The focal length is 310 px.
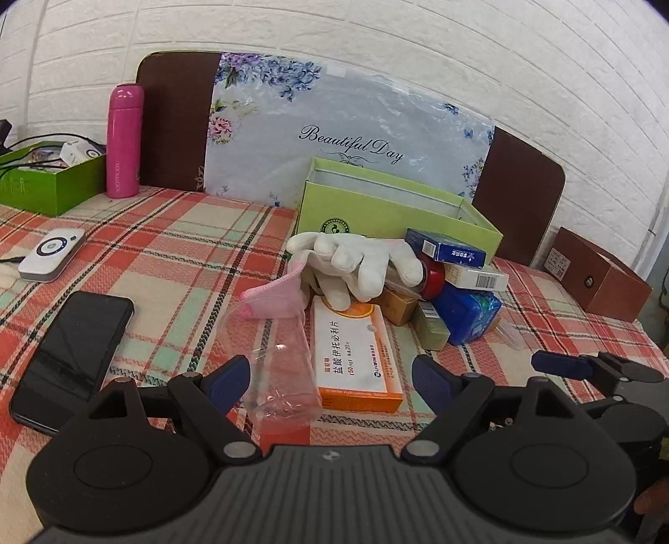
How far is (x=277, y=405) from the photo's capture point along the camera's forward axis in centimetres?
20.5

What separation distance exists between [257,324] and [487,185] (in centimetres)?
48.2

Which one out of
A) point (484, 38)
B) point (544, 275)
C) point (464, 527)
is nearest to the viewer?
point (464, 527)

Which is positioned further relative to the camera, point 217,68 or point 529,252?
point 529,252

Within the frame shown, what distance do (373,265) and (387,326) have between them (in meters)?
0.074

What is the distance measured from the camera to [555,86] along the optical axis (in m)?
0.406

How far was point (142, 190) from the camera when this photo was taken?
47.3 cm

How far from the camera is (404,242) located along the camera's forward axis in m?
0.339

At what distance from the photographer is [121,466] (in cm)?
4.6

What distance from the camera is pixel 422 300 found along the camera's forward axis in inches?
12.72

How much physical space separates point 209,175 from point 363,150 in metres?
0.268

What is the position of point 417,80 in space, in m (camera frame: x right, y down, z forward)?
(0.149, -0.344, 0.432)

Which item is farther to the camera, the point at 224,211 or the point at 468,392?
the point at 224,211

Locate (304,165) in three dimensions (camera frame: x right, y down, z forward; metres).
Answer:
(-0.043, -0.196, 0.492)

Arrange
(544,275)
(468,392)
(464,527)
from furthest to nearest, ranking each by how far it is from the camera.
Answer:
(544,275), (468,392), (464,527)

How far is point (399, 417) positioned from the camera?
0.714ft

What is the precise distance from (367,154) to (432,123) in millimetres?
125

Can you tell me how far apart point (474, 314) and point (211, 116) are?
0.479m

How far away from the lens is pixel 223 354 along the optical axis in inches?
9.19

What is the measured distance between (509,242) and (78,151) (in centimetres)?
86.7

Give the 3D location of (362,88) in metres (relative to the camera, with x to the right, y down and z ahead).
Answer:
(0.051, -0.310, 0.424)

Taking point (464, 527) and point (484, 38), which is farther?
point (484, 38)

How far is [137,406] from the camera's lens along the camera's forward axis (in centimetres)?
7.1
